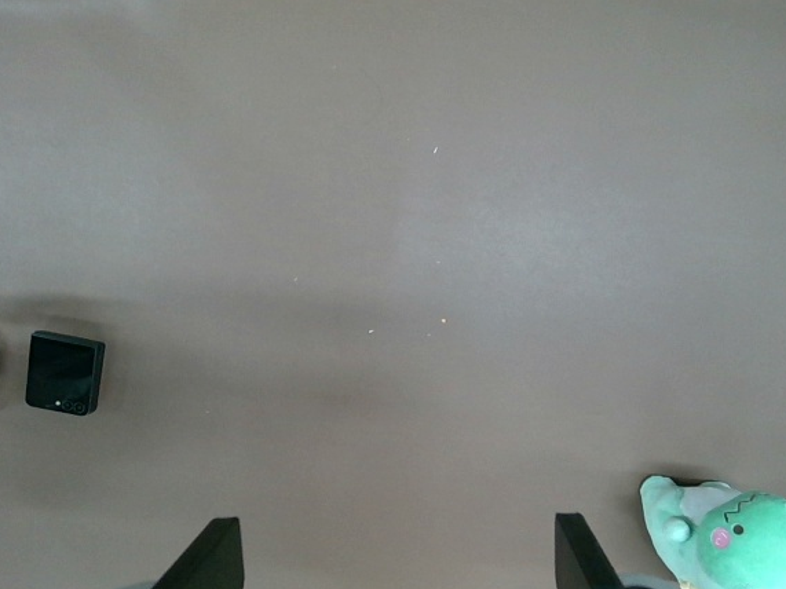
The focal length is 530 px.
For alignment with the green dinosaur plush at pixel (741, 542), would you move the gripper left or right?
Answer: Right, judging by the image.
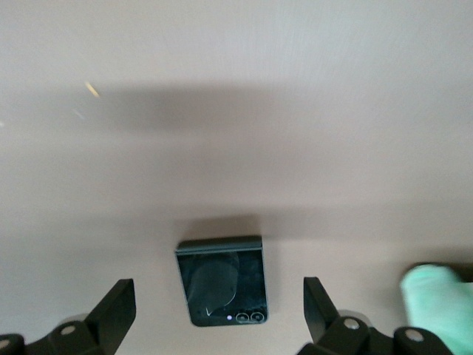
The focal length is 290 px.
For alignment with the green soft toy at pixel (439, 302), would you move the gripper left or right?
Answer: Right, judging by the image.
